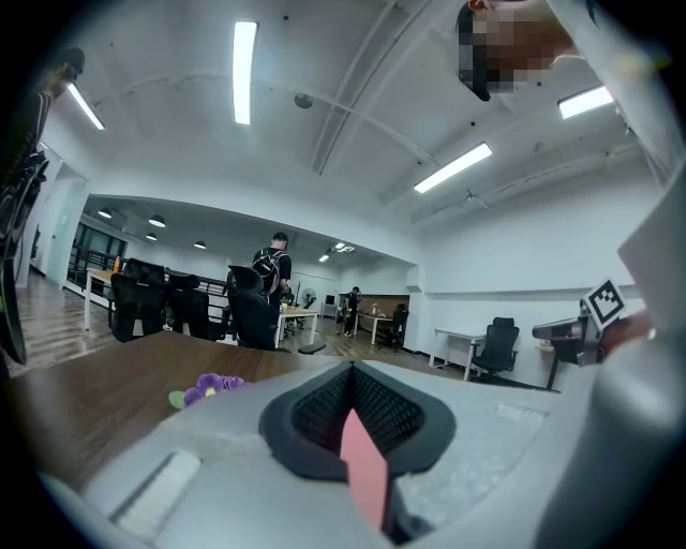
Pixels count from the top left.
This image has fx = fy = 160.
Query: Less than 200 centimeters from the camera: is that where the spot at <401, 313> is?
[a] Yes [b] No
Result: b
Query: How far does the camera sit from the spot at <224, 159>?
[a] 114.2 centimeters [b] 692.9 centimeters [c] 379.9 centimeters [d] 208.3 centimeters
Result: d
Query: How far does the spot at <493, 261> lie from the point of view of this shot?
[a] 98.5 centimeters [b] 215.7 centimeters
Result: b
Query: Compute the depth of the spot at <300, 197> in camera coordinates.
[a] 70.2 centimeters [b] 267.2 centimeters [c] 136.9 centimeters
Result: b
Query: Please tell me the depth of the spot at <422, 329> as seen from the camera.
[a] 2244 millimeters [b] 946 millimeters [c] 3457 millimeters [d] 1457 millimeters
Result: c
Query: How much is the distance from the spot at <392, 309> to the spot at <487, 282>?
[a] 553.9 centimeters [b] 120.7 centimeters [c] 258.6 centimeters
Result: c
